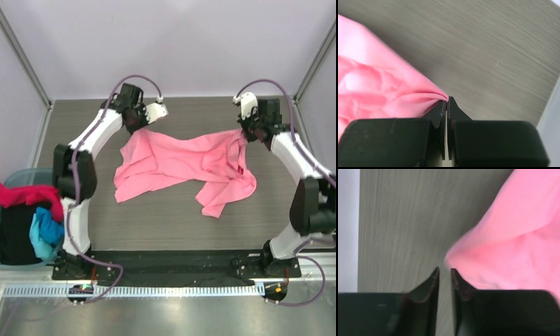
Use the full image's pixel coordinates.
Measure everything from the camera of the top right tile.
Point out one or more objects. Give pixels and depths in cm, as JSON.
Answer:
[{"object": "pink t-shirt", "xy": [379, 90], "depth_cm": 19.1}]

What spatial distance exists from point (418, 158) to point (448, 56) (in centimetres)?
26.6

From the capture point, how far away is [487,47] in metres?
0.306

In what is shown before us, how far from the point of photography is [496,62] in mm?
313

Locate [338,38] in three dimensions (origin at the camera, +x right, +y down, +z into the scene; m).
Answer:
(-0.155, -0.062, 0.188)

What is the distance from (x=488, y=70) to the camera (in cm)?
30.9

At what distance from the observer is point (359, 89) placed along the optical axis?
0.189 metres

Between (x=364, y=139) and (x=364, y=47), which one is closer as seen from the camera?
(x=364, y=139)

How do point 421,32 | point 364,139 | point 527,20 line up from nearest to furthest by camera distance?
point 364,139, point 421,32, point 527,20

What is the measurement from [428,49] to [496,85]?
17.5cm

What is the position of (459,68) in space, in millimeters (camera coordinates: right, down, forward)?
(20, -31, 294)

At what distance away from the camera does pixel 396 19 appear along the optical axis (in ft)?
0.854

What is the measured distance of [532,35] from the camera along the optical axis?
33.1 cm

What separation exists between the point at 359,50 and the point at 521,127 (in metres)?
0.220

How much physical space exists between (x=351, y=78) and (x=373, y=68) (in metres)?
0.032

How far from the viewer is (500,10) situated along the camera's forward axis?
0.308 meters

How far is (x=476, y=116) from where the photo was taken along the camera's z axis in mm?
309
